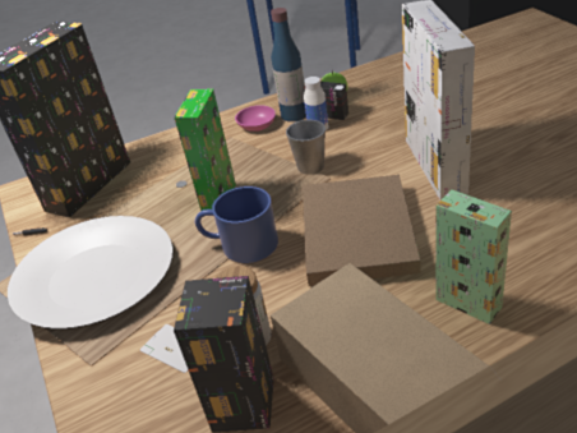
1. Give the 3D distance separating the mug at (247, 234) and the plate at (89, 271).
It's about 26.9 centimeters.
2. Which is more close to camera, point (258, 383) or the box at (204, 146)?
Point (258, 383) is closest.
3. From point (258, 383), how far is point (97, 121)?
67.4 centimeters
